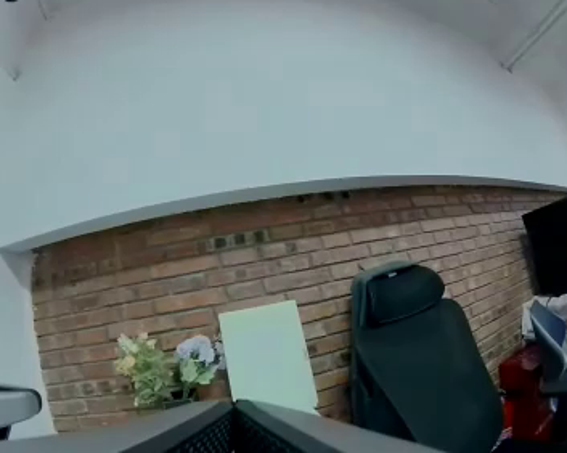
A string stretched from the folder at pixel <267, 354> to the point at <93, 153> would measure 84.1 centimeters.
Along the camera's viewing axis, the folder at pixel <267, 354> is 62.7 centimeters out.
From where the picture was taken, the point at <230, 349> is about 60.9 centimeters away.
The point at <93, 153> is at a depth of 64.7 centimeters.
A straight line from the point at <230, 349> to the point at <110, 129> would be 82.1 centimeters long.
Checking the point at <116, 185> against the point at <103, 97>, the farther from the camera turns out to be the point at <103, 97>.
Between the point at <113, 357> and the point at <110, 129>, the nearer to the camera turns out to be the point at <113, 357>.
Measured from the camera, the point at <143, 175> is 66.2 centimeters away.
